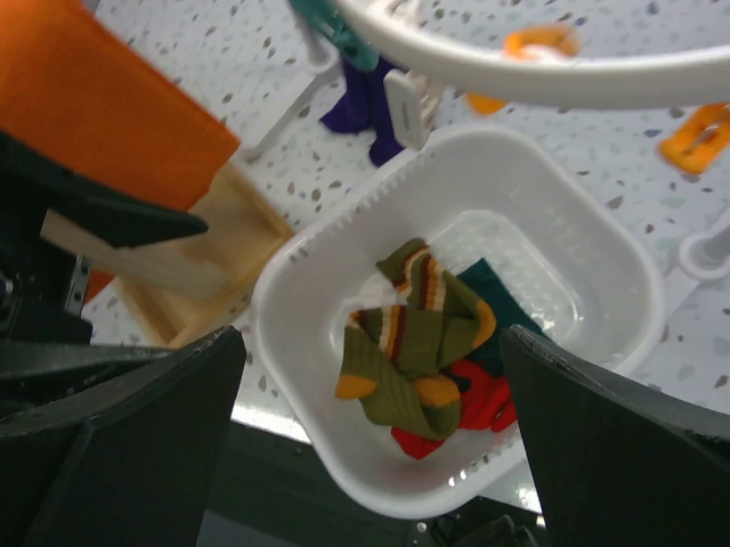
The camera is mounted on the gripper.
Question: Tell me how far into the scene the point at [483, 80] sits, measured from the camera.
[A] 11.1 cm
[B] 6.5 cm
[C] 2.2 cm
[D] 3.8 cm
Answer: A

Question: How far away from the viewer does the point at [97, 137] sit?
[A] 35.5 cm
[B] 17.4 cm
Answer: A

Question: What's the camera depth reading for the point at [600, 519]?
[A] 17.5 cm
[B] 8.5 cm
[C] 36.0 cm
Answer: B

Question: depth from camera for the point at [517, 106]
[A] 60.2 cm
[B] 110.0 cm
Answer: A

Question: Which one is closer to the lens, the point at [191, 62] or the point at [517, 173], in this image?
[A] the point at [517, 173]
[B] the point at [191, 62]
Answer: A

